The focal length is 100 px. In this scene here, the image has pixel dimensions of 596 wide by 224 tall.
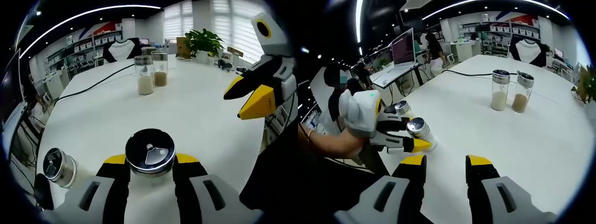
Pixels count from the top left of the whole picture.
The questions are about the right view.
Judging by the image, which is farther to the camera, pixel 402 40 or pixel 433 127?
pixel 402 40

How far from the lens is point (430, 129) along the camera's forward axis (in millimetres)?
294

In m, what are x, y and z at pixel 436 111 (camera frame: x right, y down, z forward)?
(-0.033, 0.000, 0.353)

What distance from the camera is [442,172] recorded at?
0.192 meters

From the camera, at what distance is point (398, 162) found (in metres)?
0.227

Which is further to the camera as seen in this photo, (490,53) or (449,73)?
(490,53)

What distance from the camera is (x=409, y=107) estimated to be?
0.935 feet

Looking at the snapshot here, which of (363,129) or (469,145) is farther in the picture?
(469,145)

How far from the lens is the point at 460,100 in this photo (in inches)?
14.64

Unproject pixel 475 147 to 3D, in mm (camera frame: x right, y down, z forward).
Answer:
(74, 87, 223)

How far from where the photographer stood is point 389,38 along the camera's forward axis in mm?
3176

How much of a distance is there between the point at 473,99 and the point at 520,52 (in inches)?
38.12

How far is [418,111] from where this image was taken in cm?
37.8

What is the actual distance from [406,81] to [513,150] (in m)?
2.534

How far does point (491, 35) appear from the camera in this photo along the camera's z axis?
3.247m

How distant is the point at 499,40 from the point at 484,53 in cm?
113.3

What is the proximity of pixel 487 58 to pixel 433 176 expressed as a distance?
3.213 ft
